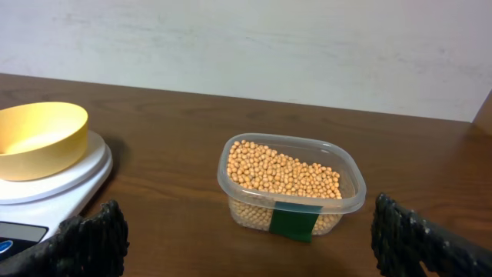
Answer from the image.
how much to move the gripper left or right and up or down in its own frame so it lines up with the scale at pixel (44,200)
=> Left 21.9 centimeters, down 10.4 centimeters
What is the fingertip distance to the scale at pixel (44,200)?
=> 28.2 centimeters
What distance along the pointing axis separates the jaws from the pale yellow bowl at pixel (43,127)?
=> 23.0 centimeters
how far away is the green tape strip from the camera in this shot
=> 26.8 centimeters
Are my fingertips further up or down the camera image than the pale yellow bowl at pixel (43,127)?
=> Down
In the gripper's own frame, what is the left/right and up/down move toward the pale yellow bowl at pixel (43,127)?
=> Left 26.8 centimeters, down 5.3 centimeters
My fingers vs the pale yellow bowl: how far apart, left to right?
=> Left 26.8 centimeters
